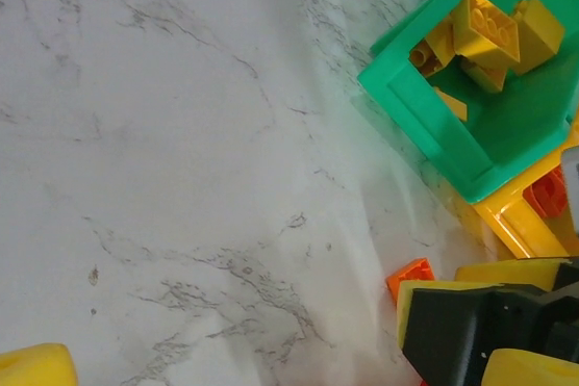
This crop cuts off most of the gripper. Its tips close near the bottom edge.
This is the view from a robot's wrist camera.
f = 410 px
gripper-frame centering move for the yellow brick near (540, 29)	0.19 m right; 0.06 m up.
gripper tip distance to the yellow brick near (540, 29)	0.34 m.
